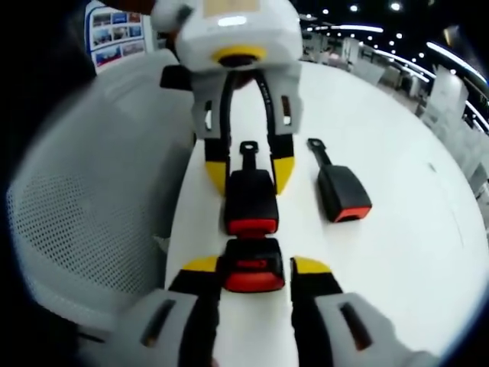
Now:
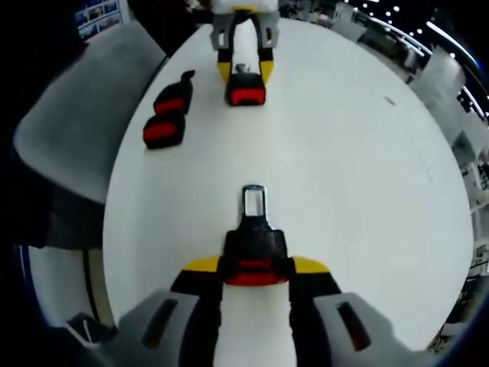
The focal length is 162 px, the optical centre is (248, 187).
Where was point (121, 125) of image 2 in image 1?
[158, 218]
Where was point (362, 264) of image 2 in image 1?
out of view
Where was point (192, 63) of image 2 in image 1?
[245, 125]
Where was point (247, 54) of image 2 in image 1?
[308, 121]
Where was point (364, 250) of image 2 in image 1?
out of view
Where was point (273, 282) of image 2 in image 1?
on the gripper
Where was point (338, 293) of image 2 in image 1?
on the gripper
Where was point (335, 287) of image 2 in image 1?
on the gripper
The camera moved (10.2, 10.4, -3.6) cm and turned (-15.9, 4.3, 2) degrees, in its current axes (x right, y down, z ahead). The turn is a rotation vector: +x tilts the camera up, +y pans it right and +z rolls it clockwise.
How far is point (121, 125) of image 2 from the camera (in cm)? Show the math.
Same point in image 1: (158, 218)
Lens distortion: too large to triangulate
Depth ≈ 20.7 cm
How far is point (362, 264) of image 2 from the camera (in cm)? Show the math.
Same point in image 1: out of view, so can't triangulate
Depth ≈ 13.0 cm
